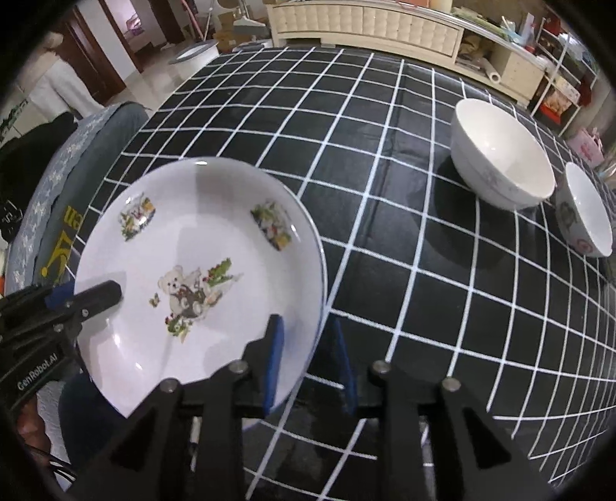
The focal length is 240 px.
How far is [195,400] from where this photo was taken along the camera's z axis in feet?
0.201

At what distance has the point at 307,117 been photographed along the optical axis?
213mm

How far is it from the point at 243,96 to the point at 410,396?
33.5 centimetres

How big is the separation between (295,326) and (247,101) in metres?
0.269

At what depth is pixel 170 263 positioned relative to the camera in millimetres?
146

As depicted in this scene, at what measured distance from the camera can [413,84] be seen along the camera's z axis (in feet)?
0.743

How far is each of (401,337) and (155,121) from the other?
0.412 meters

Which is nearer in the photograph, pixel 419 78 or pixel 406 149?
pixel 406 149

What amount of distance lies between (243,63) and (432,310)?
0.437 meters

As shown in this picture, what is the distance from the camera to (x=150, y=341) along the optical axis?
0.427 feet

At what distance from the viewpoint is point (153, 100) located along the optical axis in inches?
42.56

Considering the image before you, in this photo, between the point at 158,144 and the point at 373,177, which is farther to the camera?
the point at 158,144

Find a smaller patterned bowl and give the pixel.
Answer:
[585,215]

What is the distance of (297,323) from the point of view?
0.114m

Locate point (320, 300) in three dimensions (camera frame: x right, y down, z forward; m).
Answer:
(0.006, 0.018, 0.112)

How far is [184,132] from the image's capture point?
23.1 cm

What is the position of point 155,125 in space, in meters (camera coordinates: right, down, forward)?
(-0.227, -0.201, 0.250)

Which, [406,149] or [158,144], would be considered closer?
[406,149]

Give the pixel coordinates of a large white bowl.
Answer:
[500, 169]
